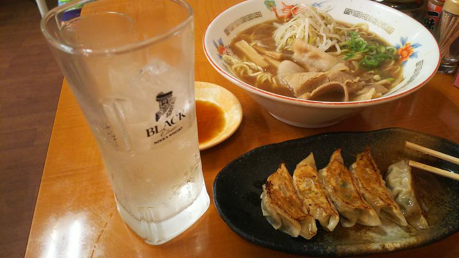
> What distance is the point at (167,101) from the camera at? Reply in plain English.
Seen from the camera, the point at (167,101) lies at a depth of 29.5 centimeters.
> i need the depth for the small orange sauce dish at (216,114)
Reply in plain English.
The distance between the lens and the small orange sauce dish at (216,114) is 47.0 centimeters.
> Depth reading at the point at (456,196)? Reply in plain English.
The point at (456,196) sits 38.1 centimeters from the camera.
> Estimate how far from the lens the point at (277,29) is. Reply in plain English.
The point at (277,29) sits 57.5 centimeters from the camera.
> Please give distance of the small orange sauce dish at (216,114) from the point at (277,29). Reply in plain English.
distance from the small orange sauce dish at (216,114) to the point at (277,29) is roughly 17.5 centimeters
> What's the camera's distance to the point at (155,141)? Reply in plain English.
In camera coordinates, the point at (155,141) has a depth of 30.4 centimeters.
